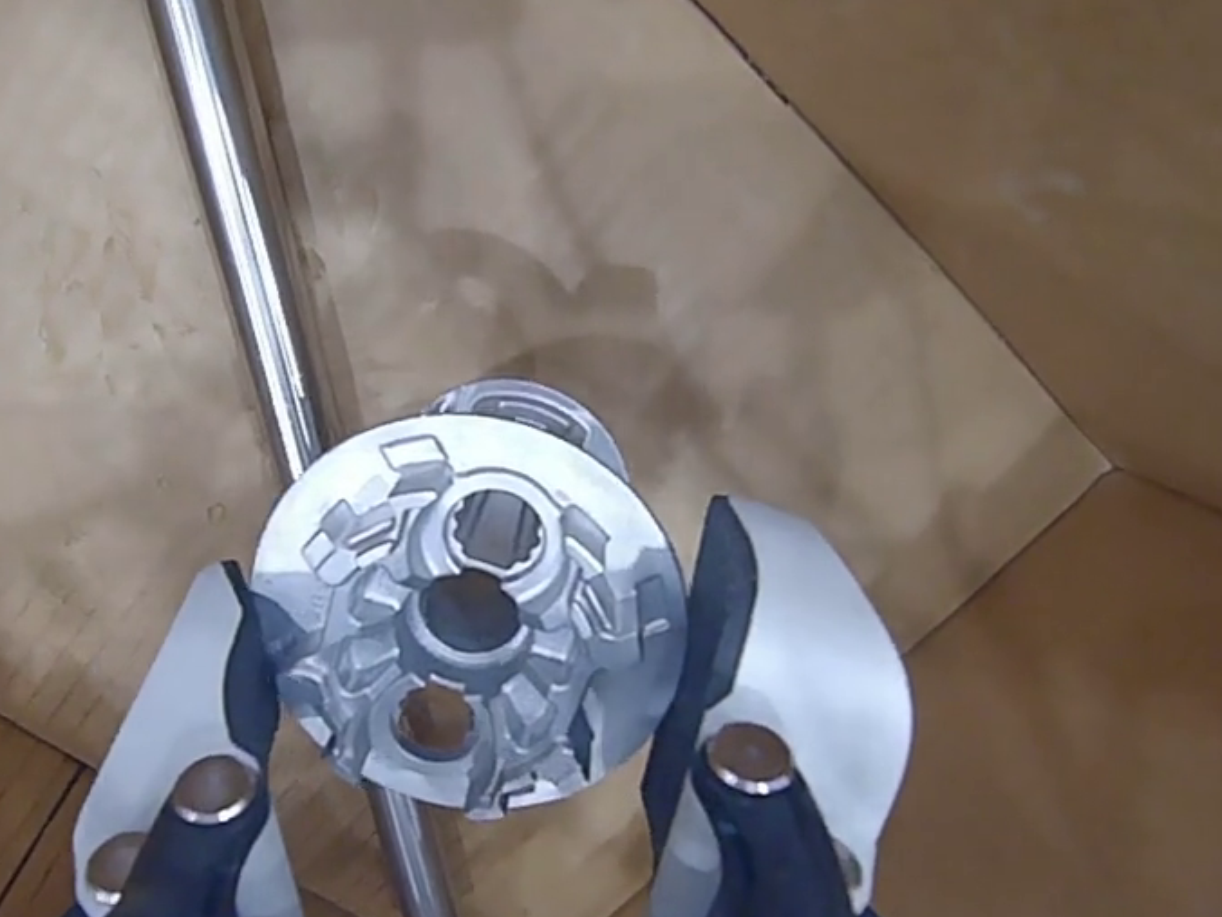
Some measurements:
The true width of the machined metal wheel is 49 millimeters.
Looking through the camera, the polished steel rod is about 151 millimeters away.
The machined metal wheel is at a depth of 103 millimeters.
